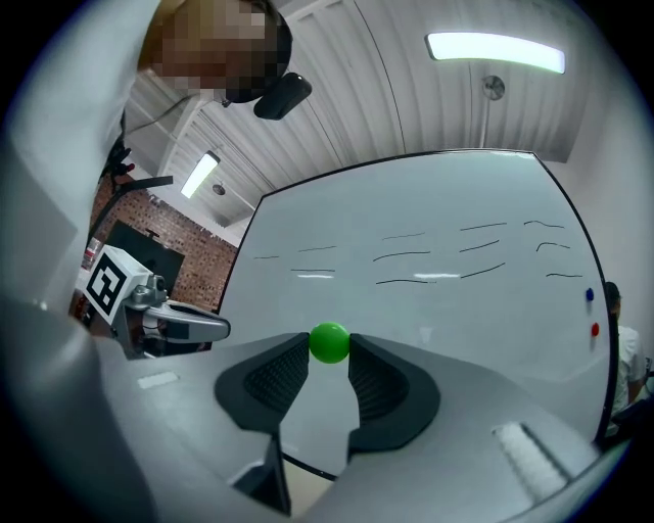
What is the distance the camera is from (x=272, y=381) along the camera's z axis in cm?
6.3

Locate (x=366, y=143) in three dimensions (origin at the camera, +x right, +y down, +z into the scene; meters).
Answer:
(0.351, -1.079, 1.217)

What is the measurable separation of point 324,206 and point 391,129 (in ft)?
4.087

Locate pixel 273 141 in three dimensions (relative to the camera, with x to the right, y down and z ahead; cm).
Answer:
(-57.4, -123.7, 133.7)

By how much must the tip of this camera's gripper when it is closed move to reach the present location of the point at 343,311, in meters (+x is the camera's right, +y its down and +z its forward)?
(0.038, 0.048, 0.190)

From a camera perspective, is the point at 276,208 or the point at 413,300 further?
the point at 276,208

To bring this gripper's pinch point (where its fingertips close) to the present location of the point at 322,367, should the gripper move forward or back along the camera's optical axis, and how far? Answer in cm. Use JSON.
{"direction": "forward", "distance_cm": 15.8}

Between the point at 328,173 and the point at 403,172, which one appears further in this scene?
the point at 328,173

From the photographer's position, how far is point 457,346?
18.4 centimetres

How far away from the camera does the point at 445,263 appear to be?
24.6 centimetres

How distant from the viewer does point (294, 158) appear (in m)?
1.508

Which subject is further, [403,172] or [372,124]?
[372,124]

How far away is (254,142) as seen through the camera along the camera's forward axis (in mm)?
1353

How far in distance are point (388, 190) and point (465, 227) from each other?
0.678ft

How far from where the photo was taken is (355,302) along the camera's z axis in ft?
0.963

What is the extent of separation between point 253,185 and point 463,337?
243.6 centimetres

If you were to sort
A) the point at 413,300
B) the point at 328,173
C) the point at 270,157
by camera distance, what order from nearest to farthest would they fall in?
the point at 413,300 → the point at 328,173 → the point at 270,157

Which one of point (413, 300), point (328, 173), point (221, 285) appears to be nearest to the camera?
point (413, 300)

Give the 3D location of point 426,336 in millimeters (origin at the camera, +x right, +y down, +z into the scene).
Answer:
(161, 126, 214)

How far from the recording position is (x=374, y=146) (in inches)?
48.29

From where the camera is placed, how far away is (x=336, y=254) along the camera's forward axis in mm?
360

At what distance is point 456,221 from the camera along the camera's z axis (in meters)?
0.262

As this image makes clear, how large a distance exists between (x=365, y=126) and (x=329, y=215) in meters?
1.256

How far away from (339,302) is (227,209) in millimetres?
2986

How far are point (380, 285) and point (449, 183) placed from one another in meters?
0.308

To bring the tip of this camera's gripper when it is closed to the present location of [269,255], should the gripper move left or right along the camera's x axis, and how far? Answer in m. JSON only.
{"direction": "left", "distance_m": 0.178}

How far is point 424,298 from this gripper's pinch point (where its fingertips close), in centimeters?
22.0
